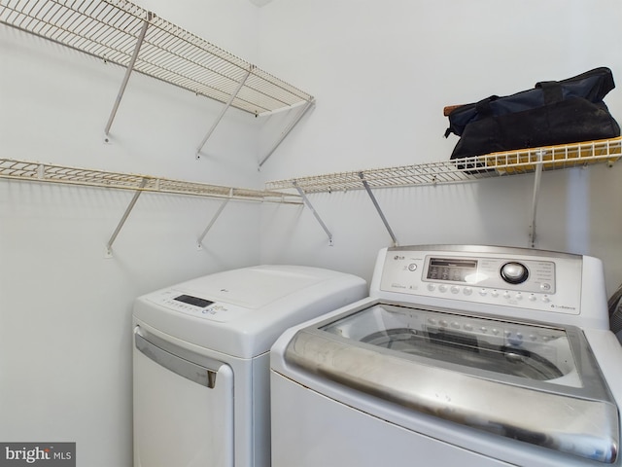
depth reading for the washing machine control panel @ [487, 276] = 107cm
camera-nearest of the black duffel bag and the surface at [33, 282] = the black duffel bag
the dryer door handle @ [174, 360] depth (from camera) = 108cm
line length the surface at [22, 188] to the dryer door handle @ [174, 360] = 71cm
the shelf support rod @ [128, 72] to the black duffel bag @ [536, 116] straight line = 122cm
